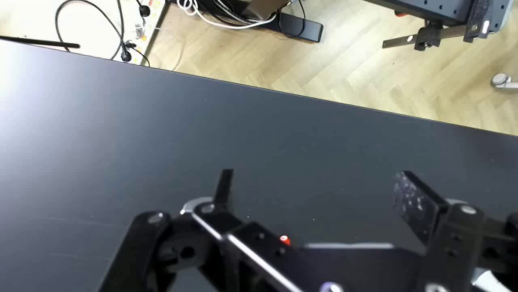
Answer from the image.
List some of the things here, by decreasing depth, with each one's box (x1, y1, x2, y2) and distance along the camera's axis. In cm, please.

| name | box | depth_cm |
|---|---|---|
| white object | [491, 73, 518, 88] | 146.4 |
| black metal stand | [168, 0, 324, 43] | 118.3 |
| white power strip | [125, 0, 166, 64] | 110.6 |
| black power plug | [121, 49, 132, 62] | 109.4 |
| black metal stand | [382, 0, 506, 51] | 50.8 |

